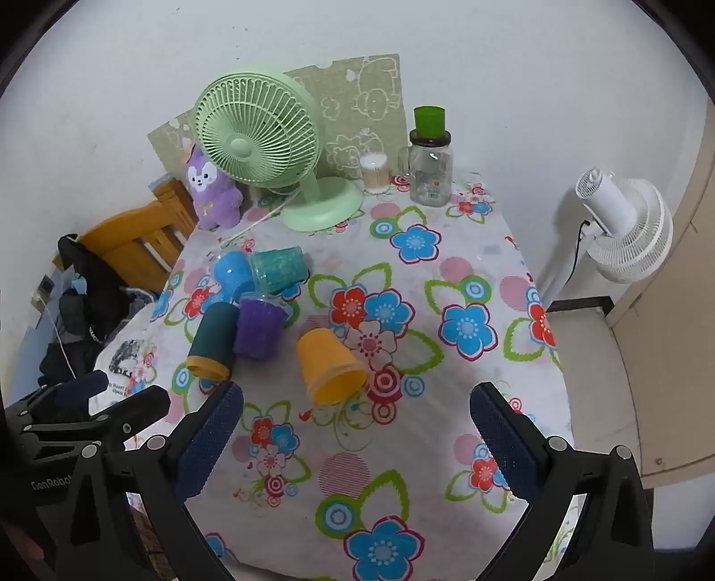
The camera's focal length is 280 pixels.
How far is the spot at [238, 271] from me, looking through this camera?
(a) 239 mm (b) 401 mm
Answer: b
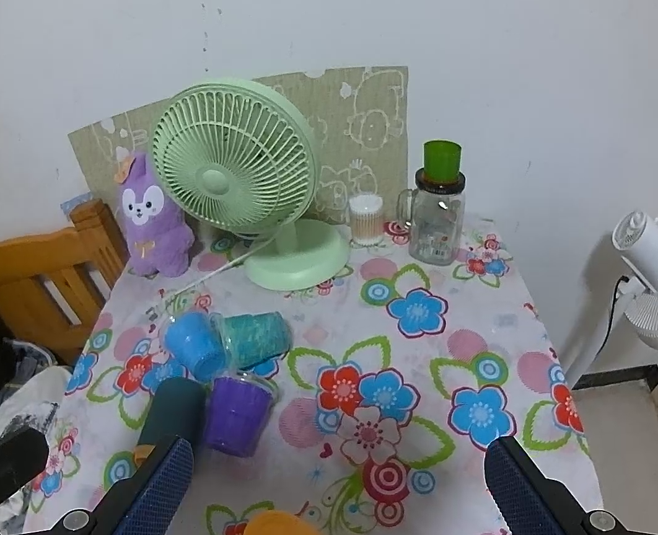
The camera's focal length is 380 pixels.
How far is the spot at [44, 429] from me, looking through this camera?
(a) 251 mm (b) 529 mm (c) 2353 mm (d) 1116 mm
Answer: b
